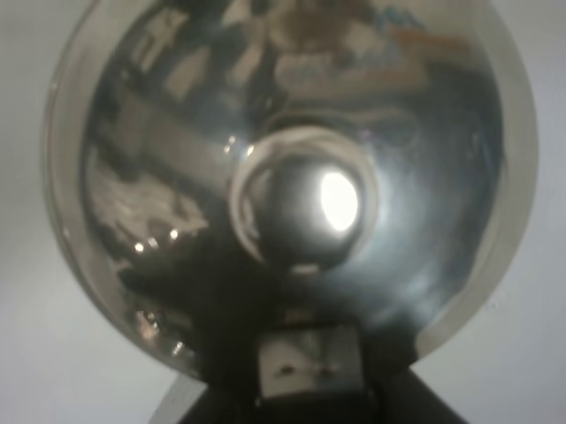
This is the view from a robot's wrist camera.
From the lens, the spot at (38, 234) is about 0.214m away.
Ranking the spot at (497, 403) and the spot at (42, 29) by depth, the farther comes out as the spot at (497, 403).
Relative to the camera, the spot at (477, 388) sits at a depth of 0.322m.
Along the camera's viewing axis, the spot at (508, 391) is 0.318m out.
The depth of the spot at (8, 359) is 0.256m.
The distance from the camera to the spot at (18, 132) comes out to 0.177m.
A string stretched from the spot at (42, 29) to the spot at (477, 388) would measure 0.292m.
